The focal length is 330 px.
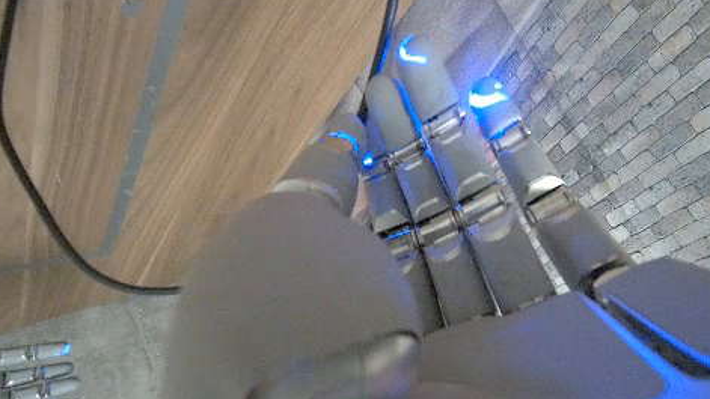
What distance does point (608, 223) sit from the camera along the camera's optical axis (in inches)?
14.22

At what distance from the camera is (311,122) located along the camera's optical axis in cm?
57.4

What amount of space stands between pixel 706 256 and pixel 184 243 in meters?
0.80

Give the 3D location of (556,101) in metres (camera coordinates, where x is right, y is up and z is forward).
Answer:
(0.241, 0.106, 0.386)

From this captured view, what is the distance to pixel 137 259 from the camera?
25.65 inches

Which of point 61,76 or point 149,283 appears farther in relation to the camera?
point 149,283

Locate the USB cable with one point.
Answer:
(8,145)

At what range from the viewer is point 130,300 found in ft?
2.53

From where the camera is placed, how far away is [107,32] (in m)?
0.32

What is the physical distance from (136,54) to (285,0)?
0.15 meters

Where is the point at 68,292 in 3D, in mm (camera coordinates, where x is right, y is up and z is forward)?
(-499, -155, 628)

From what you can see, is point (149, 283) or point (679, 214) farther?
point (149, 283)

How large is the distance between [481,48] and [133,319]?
0.83 metres

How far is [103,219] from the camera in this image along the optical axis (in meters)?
0.51

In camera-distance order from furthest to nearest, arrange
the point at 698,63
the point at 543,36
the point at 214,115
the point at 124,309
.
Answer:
the point at 124,309 > the point at 214,115 > the point at 543,36 > the point at 698,63

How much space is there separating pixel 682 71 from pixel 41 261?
2.711 feet

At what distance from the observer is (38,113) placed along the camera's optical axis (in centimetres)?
34.6

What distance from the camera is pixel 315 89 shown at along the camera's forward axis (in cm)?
51.0
